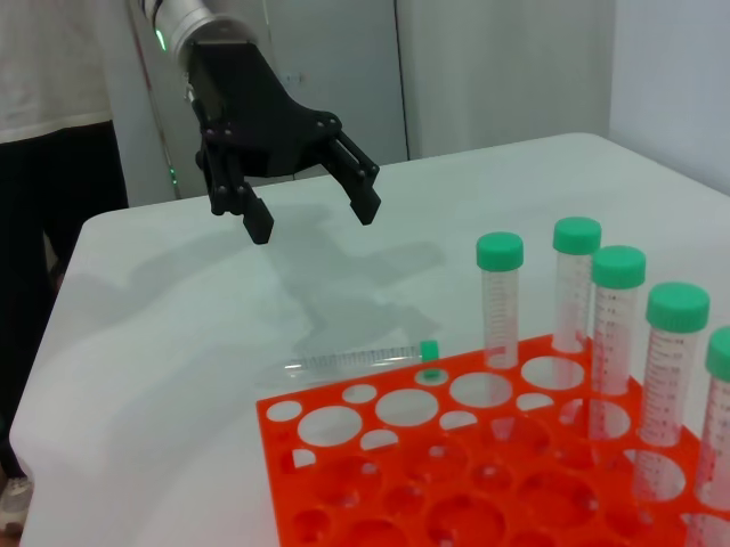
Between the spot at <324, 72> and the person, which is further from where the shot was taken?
The spot at <324, 72>.
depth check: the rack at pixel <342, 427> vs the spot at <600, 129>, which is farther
The spot at <600, 129>.
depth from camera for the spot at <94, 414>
Around 0.439 m.
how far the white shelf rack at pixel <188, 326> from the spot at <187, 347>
No white shelf rack visible.
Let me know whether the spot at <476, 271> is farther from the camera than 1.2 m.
No.
